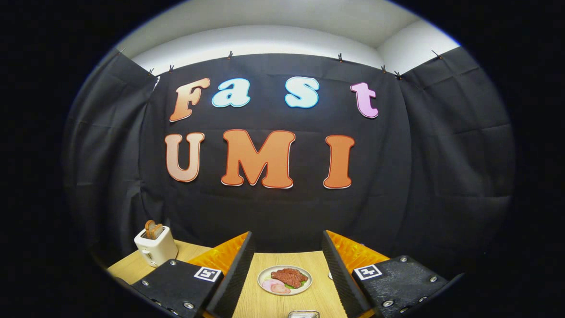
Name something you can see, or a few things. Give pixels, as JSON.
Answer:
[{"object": "wooden table", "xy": [260, 306]}, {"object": "toaster", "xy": [155, 246]}]

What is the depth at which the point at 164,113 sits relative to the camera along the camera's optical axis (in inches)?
33.64

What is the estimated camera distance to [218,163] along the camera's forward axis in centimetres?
81.3

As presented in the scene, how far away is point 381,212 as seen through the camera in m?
0.787

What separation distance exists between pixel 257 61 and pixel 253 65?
54 millimetres

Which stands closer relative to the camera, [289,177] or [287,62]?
[289,177]

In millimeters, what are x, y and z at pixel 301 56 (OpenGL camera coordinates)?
(125, 837, -886)

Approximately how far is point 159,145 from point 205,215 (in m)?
0.632

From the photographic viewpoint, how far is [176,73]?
2.942ft

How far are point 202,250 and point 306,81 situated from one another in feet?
4.075

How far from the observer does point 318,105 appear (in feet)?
2.721

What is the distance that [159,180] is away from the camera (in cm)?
82.8

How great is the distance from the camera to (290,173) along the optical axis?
2.643ft

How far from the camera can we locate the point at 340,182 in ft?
2.637

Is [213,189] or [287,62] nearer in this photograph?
[213,189]

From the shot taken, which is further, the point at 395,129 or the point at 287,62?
the point at 287,62

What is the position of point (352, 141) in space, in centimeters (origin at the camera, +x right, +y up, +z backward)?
(38.7, 11.6, -81.0)

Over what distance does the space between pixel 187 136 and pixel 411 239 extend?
164.7 cm
